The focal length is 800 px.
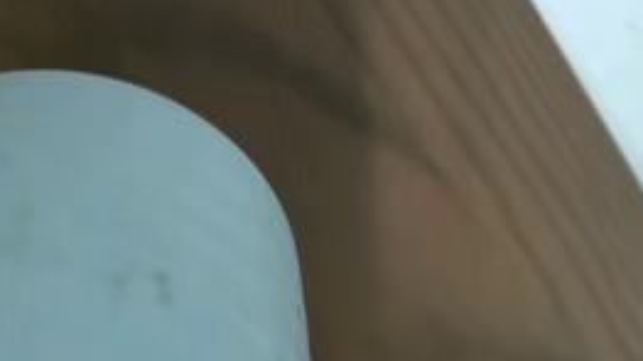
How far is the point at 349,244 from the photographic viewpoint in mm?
180

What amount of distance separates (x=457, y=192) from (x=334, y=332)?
55mm

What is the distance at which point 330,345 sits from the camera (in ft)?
0.58

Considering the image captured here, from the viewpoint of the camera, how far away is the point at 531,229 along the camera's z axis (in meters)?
0.24

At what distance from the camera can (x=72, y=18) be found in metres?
0.13

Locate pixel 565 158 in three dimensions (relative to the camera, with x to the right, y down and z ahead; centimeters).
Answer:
(7.4, -0.7, 25.1)

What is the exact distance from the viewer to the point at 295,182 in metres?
0.17

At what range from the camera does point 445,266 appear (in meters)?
0.21

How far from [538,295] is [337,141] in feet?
0.31

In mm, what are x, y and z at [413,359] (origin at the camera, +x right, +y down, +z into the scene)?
(22, 43, 197)

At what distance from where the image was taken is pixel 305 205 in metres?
0.17

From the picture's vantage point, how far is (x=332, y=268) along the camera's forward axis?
6.93 inches

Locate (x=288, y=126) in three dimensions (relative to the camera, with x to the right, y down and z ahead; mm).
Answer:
(-7, -11, 166)

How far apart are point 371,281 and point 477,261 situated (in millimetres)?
43

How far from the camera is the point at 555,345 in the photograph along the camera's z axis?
247 millimetres
